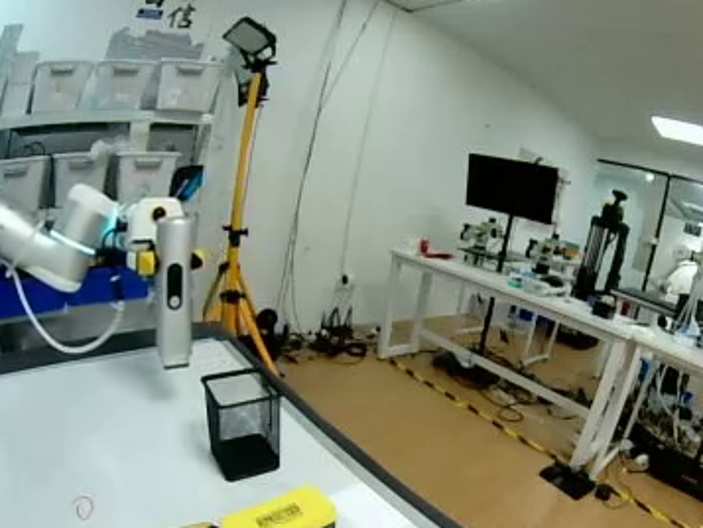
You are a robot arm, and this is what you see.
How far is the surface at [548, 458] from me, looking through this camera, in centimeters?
About 169.0 centimeters from the camera.
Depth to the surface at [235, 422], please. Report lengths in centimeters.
Its depth is about 40.1 centimeters.
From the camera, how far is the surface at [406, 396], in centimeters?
Approximately 226.4 centimeters.
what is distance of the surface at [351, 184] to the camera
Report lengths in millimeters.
Roughly 3042 millimeters.
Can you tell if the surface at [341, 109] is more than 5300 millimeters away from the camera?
nope
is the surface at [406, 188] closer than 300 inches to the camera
yep
